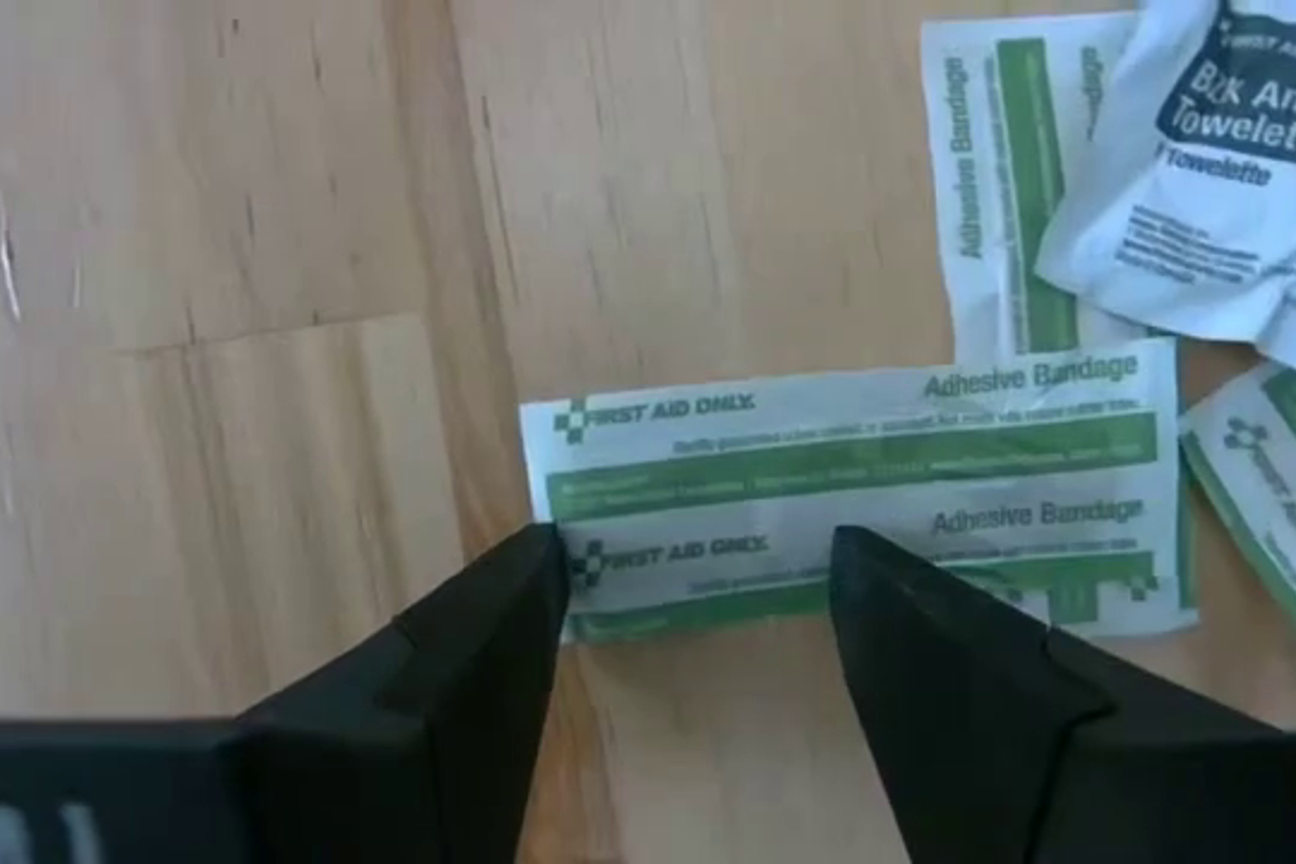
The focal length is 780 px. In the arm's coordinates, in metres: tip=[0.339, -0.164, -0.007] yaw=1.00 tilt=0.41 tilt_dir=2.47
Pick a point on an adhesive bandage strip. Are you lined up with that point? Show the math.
Adhesive bandage strip: pixel (870, 490)
Spot straight below the gripper: (705, 574)
Gap right in the picture ≈ 0.019 m
Gap up in the picture ≈ 0.012 m
Picture right, in the arm's axes = (cos(yaw), sin(yaw)) = (cos(1.00), sin(1.00)) = (0.540, 0.841)
Picture up, in the arm's axes = (-sin(yaw), cos(yaw)) = (-0.841, 0.540)
Move = gap right * picture right + gap up * picture up = 0.019 * (0.540, 0.841) + 0.012 * (-0.841, 0.540) = (0.000, 0.022) m
New position = tip + move = (0.339, -0.164) + (0.000, 0.022) = (0.339, -0.142) m
Length of the move = sqrt(0.000^2 + 0.022^2) = 0.022 m
Lined up (within 0.02 m)? 0.022 >= 0.02, so no
